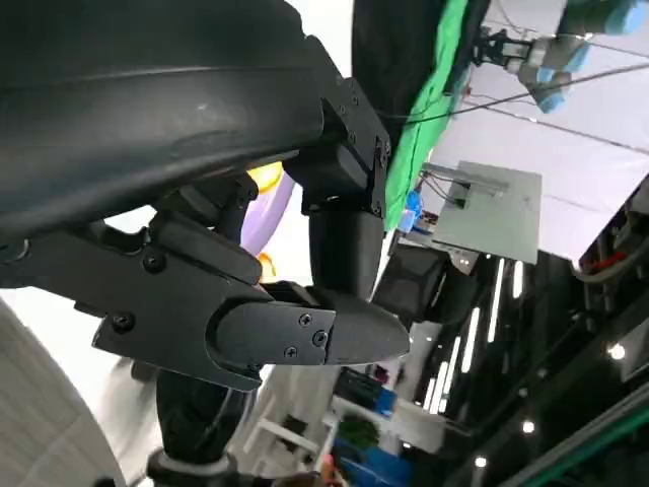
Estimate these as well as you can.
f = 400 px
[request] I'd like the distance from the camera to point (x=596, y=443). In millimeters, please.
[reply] 3239 millimeters
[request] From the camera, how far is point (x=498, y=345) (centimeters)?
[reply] 566.9 centimeters
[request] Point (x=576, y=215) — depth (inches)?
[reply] 84.6 inches
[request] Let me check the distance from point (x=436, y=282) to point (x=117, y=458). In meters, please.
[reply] 2.000 meters
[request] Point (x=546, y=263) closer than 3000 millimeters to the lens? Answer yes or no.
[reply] no
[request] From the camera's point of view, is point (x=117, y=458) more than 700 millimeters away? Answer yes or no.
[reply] no
